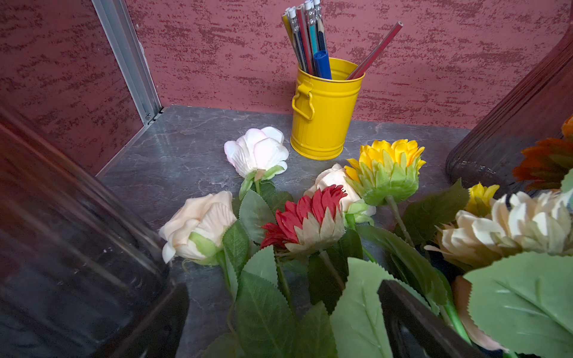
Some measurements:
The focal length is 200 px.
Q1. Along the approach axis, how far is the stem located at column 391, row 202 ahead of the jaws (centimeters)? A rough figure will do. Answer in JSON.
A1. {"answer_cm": 11}

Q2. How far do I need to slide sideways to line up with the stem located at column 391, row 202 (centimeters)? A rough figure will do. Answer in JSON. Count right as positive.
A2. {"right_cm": 11}

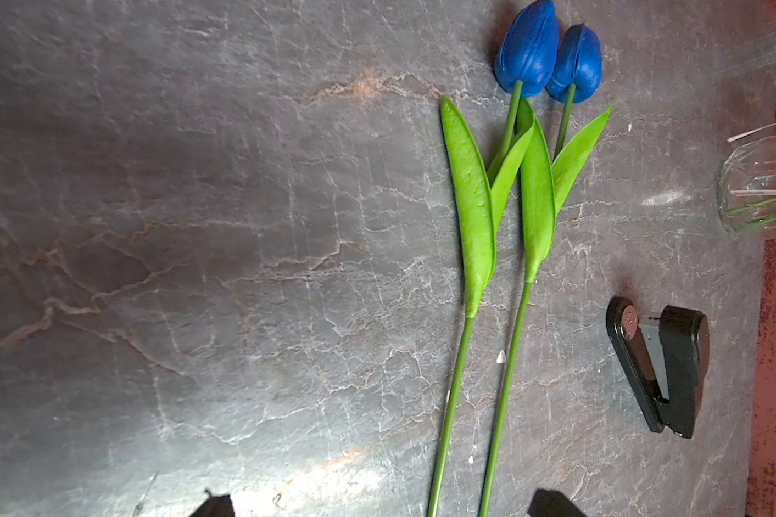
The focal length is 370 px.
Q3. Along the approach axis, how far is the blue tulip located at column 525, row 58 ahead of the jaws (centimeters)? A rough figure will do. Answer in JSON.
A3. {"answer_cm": 18}

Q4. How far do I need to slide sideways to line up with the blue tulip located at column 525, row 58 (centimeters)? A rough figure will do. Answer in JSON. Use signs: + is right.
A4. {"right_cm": 8}

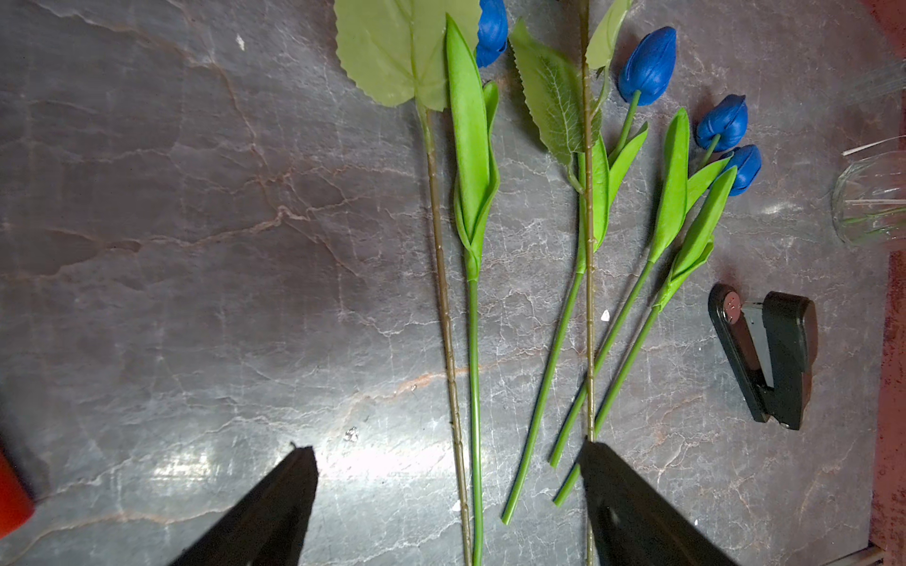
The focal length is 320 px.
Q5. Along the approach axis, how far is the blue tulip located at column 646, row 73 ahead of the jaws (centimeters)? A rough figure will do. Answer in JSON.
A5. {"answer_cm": 19}

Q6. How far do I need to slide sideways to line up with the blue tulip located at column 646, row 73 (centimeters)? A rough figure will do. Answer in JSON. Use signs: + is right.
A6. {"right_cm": 14}

